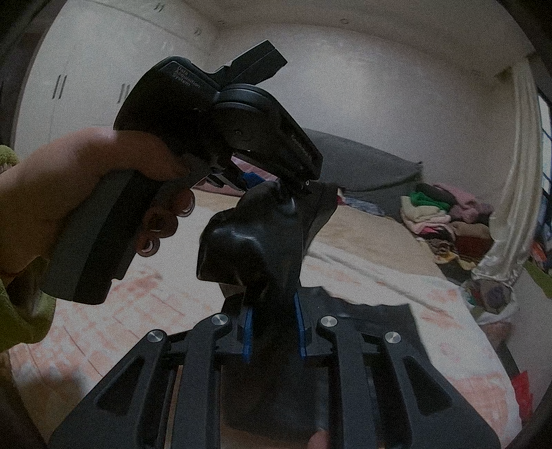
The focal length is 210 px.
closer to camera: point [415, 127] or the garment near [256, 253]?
The garment near [256, 253].

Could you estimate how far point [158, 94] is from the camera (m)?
0.07m.

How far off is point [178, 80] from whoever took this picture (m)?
0.07m.

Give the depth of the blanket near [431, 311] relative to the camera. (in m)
0.41m.

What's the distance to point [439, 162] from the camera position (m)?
1.66m.

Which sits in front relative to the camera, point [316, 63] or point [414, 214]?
Point [414, 214].

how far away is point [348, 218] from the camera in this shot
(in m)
1.27m.

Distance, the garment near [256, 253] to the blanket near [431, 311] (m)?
0.57m.

